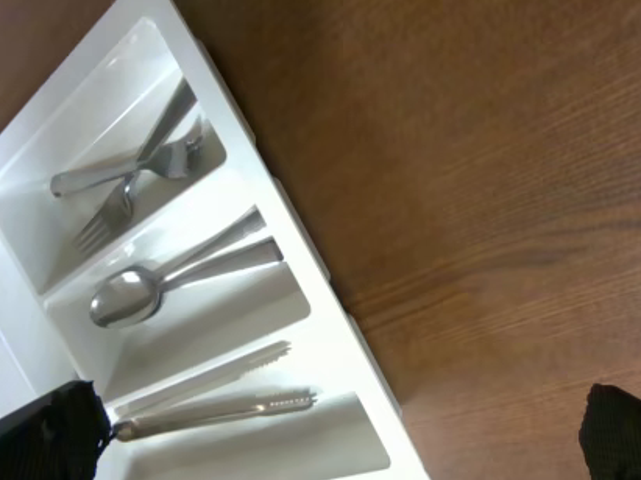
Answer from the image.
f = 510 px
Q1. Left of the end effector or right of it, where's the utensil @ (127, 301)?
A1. Left.

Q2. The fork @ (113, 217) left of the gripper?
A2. Yes.

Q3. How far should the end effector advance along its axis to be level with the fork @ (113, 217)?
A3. Approximately 29.7 centimetres.

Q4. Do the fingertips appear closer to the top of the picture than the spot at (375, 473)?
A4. Yes.

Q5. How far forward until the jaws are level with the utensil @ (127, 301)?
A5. Approximately 26.3 centimetres.

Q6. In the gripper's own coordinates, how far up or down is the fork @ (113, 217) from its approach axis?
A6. 9.3 centimetres down.

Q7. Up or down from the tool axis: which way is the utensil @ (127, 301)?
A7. Down.

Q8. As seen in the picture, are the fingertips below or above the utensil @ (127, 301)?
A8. Below.

